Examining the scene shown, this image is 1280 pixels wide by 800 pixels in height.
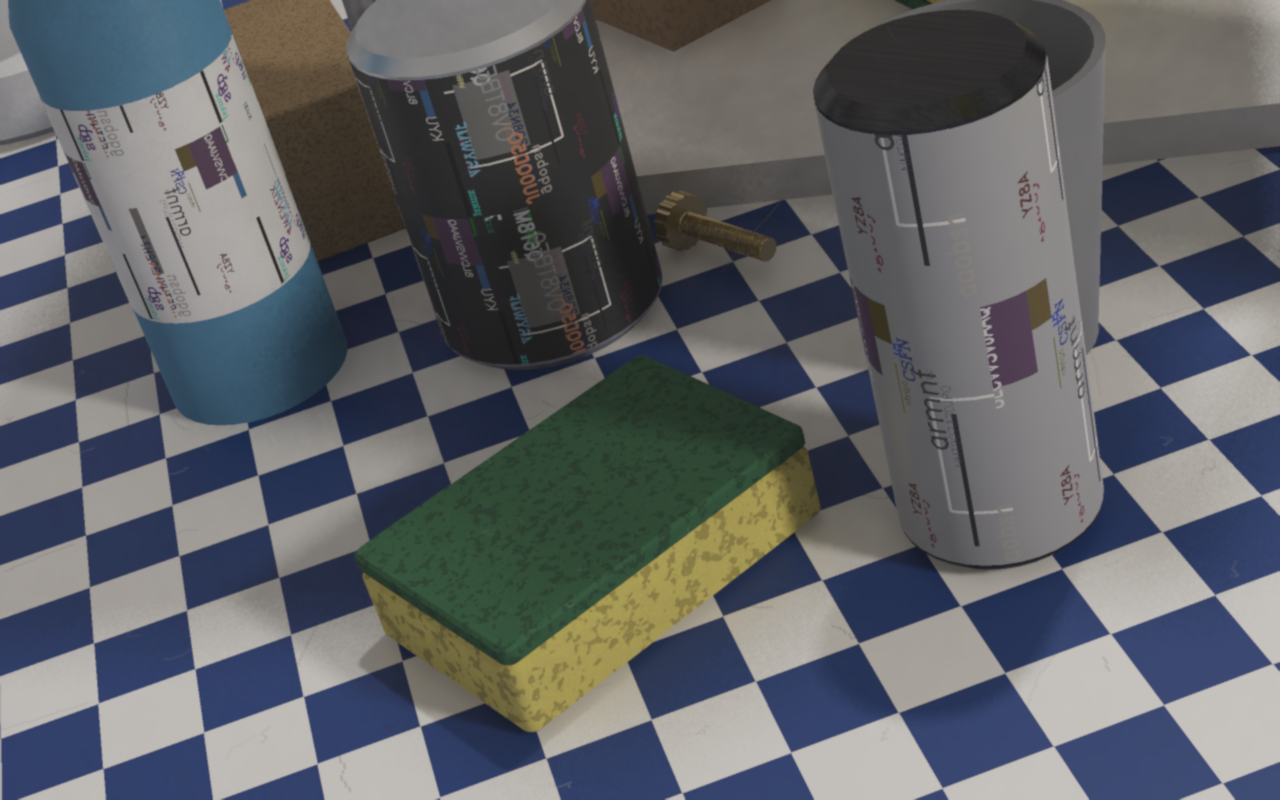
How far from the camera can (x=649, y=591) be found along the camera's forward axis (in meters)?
0.528

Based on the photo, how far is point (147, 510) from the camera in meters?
0.640

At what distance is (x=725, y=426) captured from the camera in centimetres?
55.6

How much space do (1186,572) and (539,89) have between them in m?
0.227

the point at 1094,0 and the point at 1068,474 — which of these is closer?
the point at 1068,474

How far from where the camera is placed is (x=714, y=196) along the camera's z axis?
2.326 feet

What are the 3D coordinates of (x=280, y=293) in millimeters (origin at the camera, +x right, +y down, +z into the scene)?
(-112, -33, 653)

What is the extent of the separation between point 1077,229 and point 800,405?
0.315ft

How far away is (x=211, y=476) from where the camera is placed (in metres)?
0.648

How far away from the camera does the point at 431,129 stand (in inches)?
23.80

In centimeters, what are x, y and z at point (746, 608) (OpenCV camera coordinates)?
(2.7, 5.4, 54.0)

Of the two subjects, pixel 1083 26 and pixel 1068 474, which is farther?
pixel 1083 26

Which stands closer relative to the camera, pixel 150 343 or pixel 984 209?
pixel 984 209

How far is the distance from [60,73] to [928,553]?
0.282 metres

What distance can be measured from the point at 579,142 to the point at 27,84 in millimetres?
356

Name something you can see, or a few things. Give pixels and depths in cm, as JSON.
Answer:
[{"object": "sponge", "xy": [588, 537], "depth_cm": 53.0}, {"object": "bolt", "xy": [694, 225], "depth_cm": 68.1}]

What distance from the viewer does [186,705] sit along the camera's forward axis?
1.837 ft

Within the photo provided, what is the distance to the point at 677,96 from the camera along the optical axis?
2.464 feet
